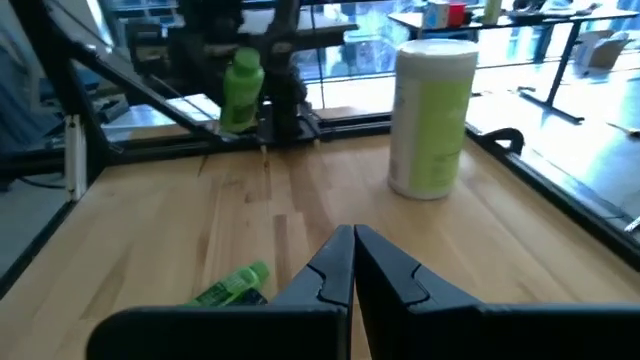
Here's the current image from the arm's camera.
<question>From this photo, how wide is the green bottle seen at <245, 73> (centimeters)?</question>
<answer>It's about 3.6 centimeters across.</answer>
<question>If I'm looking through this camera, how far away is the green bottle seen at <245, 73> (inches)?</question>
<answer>That's 13.1 inches.</answer>
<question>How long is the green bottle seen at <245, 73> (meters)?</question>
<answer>It's 0.098 meters long.</answer>
